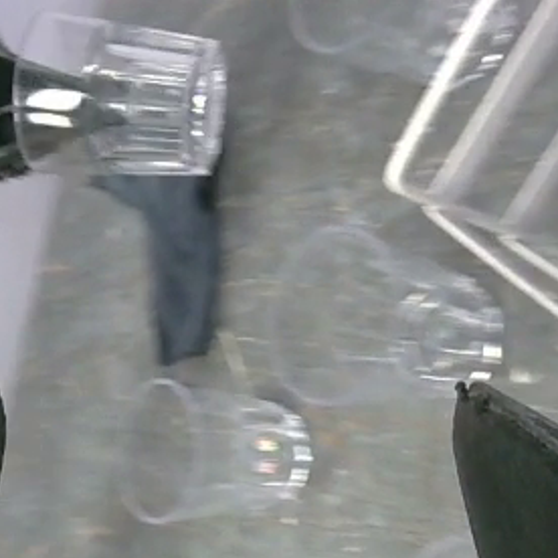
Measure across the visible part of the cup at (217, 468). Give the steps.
Actual span ≈ 8.5 cm
Edges: (213, 513), (224, 392)
Span in pixels = sqrt((224 - 213)^2 + (513 - 392)^2) = 121 px
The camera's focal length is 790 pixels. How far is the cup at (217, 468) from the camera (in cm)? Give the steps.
Distance = focal length * actual span / span in pixels = 790 * 8.5 / 121 = 55.5 cm
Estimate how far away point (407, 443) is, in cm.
42.9
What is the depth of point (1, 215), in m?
0.89
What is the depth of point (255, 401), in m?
0.53
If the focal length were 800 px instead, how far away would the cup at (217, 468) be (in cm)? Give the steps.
Distance = focal length * actual span / span in pixels = 800 * 8.5 / 121 = 56.2 cm
